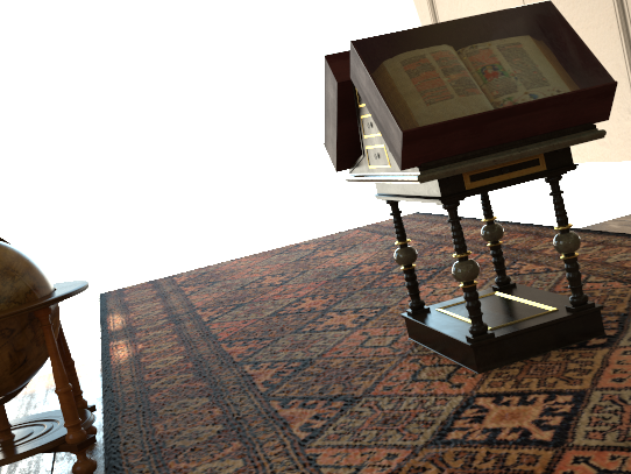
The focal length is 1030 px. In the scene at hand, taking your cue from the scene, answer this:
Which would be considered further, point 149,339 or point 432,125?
point 149,339

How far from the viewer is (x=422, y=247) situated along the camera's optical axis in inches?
441

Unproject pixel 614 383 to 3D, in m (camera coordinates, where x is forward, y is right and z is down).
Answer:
(4.88, 1.44, 0.71)

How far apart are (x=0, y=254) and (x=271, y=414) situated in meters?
1.71

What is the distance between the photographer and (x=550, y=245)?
934 cm

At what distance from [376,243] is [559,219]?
22.1 feet

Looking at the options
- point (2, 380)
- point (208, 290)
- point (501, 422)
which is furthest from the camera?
point (208, 290)

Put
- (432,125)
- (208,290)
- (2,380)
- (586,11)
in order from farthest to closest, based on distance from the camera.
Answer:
(586,11)
(208,290)
(2,380)
(432,125)

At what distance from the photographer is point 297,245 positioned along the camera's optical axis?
14396 millimetres

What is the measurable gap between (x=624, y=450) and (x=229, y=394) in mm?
3145

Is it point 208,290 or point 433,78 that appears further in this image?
point 208,290

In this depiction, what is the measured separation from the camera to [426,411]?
521cm

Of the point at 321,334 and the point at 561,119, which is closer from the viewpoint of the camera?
the point at 561,119

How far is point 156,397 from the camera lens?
707 cm

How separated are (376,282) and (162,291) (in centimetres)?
396

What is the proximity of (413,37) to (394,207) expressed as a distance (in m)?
1.39

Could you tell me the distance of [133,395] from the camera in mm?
7313

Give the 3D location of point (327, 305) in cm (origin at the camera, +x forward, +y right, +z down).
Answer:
(900, 11, 60)

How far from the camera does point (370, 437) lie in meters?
5.03

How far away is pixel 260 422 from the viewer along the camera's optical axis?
19.1 feet

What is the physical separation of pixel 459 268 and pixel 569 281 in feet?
2.28

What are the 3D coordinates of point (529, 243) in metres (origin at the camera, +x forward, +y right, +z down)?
(9.69, 2.03, 0.07)

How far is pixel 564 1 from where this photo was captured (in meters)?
16.1
